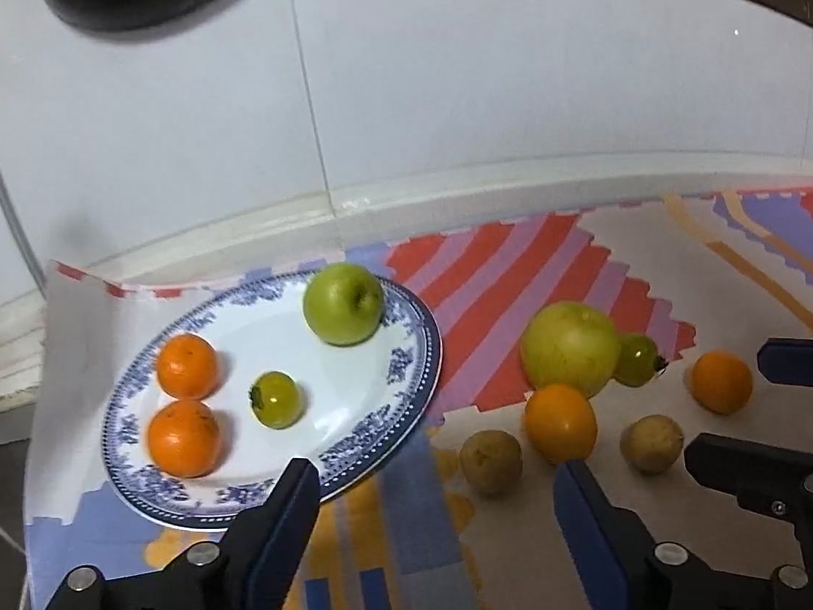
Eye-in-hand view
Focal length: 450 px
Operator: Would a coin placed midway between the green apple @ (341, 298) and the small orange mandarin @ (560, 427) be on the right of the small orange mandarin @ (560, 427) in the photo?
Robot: no
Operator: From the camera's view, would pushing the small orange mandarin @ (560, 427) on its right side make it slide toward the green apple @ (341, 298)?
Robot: yes
